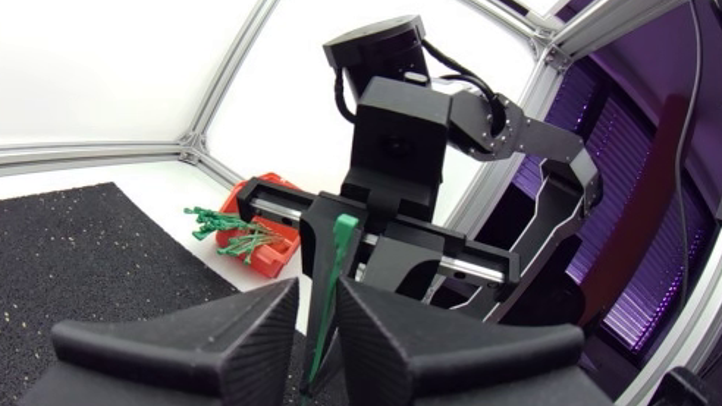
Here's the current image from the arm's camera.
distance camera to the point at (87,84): 43.0 centimetres.
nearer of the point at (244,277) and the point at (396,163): The point at (396,163).
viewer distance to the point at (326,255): 14.6 centimetres.
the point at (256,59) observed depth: 80.6 centimetres.
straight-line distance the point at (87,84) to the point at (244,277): 47.2 centimetres.
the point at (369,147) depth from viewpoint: 16.3 centimetres.
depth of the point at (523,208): 142.1 centimetres.
